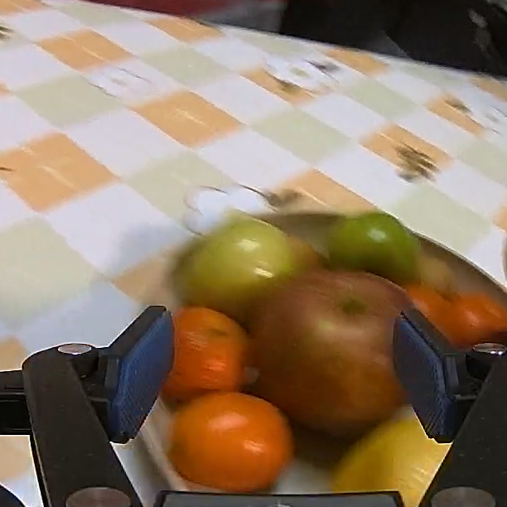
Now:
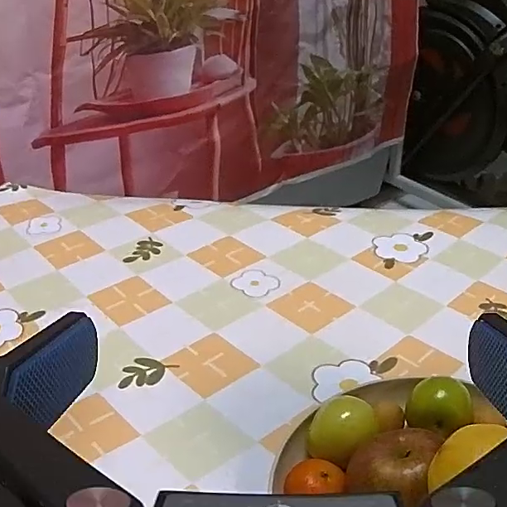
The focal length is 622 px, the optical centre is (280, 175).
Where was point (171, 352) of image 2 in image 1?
[0, 151]
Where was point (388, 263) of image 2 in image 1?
[286, 87]
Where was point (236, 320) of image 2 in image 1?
[91, 120]
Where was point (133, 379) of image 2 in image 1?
out of view
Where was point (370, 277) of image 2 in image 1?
[264, 97]
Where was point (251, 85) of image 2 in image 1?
out of view
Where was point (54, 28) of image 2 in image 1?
out of view
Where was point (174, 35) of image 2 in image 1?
out of view
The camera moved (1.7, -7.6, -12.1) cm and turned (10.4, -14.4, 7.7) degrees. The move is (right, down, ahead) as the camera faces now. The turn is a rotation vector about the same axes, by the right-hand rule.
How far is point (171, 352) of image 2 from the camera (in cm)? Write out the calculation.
Match in image 1: (0, 151)
Lens distortion: too large to triangulate
Estimated depth ≈ 47.5 cm
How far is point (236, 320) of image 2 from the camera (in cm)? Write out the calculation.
Match in image 1: (91, 120)
Lens distortion: too large to triangulate
Estimated depth ≈ 51.5 cm
